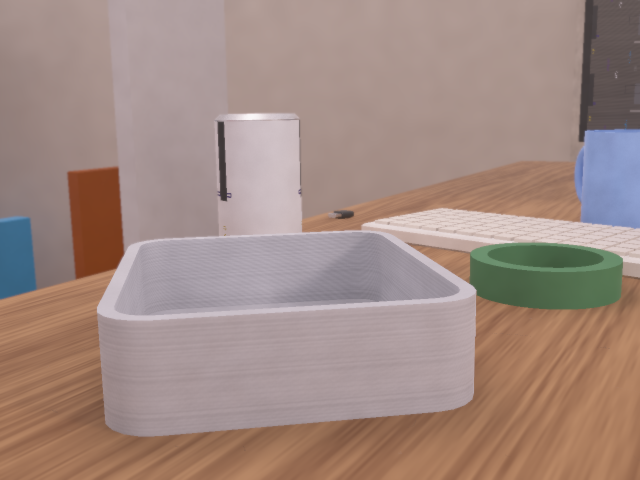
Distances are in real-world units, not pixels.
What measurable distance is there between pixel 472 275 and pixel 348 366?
221mm

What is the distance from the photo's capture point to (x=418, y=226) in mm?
663

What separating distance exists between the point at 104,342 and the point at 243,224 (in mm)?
265

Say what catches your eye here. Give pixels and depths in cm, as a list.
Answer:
- can (258, 173): 53.0 cm

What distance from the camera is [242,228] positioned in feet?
1.770

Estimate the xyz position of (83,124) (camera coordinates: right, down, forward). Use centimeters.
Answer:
(-124.8, -61.0, 377.2)

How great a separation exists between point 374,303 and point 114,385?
0.108 meters

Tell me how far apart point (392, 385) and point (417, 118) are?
13.497ft

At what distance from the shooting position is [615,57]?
31.83 inches

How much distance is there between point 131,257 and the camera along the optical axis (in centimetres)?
38.9

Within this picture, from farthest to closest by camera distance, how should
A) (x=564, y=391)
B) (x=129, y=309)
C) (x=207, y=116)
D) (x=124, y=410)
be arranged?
(x=207, y=116)
(x=129, y=309)
(x=564, y=391)
(x=124, y=410)

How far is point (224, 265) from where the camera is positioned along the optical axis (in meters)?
0.448

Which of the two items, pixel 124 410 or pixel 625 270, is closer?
pixel 124 410

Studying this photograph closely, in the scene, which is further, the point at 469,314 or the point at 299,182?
the point at 299,182

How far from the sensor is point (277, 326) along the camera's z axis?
0.280 meters

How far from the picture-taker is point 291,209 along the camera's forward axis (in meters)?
0.548

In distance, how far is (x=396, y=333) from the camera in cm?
28.9

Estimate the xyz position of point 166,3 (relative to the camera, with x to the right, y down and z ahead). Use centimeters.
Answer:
(-41.0, -63.2, 191.0)
